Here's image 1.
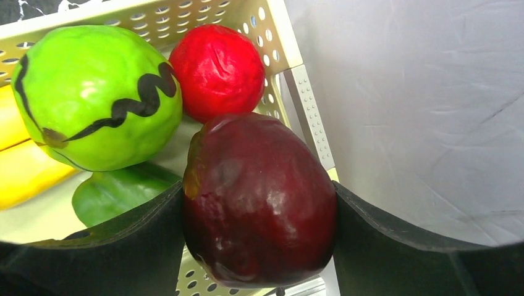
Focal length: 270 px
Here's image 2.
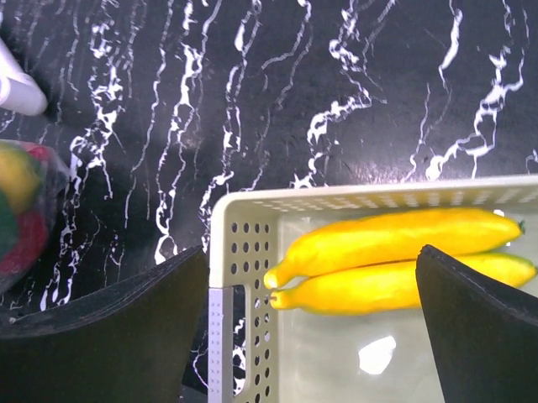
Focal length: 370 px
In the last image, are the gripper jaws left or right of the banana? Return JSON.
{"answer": "left"}
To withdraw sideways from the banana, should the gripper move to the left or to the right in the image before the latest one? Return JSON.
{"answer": "right"}
